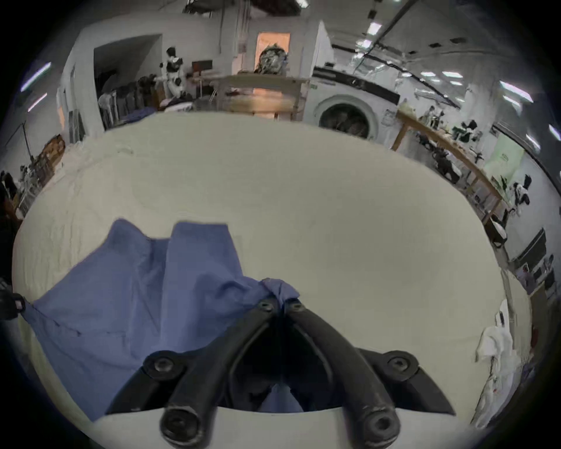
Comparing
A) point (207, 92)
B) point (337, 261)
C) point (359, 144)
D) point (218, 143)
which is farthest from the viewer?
point (207, 92)

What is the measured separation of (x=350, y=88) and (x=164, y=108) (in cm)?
357.4

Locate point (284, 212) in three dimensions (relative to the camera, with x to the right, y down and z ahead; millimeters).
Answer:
(6, -17, 245)

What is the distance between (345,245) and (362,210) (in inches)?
3.51

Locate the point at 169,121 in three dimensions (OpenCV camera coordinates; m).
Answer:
(-0.465, -0.431, 0.506)

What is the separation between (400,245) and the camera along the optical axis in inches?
9.01

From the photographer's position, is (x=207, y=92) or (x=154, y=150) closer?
(x=154, y=150)

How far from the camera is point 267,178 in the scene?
0.295 m

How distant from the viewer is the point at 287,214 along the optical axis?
0.243 metres

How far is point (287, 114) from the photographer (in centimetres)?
120.0

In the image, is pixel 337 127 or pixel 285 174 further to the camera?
pixel 337 127

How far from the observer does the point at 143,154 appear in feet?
1.064

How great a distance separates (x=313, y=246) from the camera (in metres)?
0.213

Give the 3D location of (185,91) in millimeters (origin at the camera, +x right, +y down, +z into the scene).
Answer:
(-1954, -2748, 2308)

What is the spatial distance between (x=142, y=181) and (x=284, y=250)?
0.319m

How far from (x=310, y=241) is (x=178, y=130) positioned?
55.7 centimetres

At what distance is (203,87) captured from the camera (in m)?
3.420

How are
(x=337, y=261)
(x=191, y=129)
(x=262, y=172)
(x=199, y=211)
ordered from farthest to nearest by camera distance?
(x=191, y=129) → (x=262, y=172) → (x=199, y=211) → (x=337, y=261)

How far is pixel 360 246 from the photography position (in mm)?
220

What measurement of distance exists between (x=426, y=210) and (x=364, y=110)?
2.848ft

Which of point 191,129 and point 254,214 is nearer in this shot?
point 254,214

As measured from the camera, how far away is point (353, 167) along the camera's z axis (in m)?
0.372

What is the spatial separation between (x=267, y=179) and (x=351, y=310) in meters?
0.247
